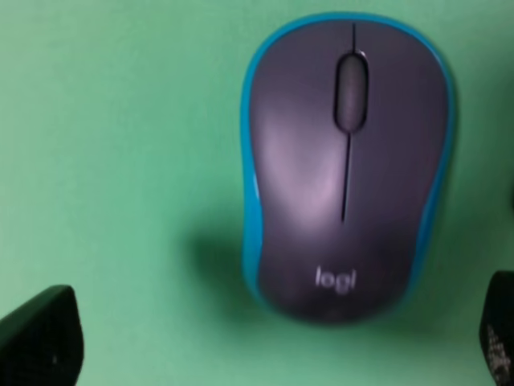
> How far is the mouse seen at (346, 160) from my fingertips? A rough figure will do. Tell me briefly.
approx 43mm
